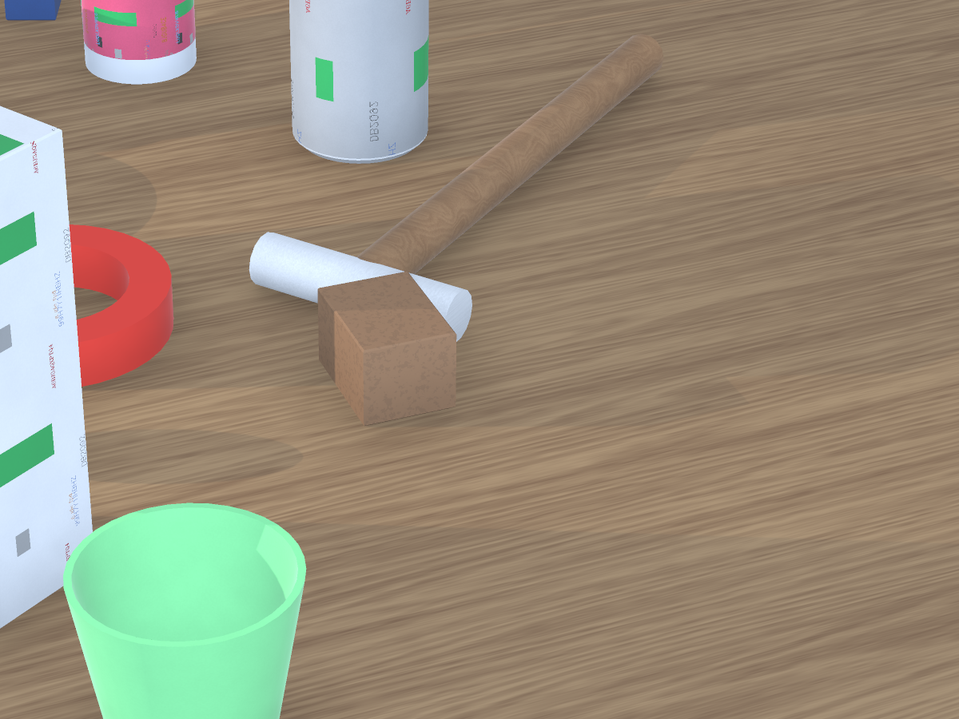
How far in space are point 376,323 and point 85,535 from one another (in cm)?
18.0

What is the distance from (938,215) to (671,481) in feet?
0.96

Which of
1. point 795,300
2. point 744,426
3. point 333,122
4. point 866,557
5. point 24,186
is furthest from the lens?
point 333,122

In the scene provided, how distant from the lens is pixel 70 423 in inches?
40.93

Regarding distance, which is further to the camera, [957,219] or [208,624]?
[957,219]

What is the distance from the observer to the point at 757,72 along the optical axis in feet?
4.93

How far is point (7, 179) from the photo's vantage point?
0.96 m

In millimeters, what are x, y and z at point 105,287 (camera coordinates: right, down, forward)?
(-183, -35, 1273)

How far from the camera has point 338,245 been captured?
4.331 feet

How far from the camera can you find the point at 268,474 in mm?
1144

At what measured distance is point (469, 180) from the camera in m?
1.33

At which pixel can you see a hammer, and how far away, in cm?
[462,194], 131.8 cm

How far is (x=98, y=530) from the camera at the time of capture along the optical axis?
3.184 feet

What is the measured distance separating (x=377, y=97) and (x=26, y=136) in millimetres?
422

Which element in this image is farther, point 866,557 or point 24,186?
point 866,557

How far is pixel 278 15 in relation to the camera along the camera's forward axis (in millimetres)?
1559

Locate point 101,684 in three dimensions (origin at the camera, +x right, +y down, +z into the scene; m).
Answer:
(-0.137, 0.118, 0.945)

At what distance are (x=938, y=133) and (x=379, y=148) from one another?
0.31 metres
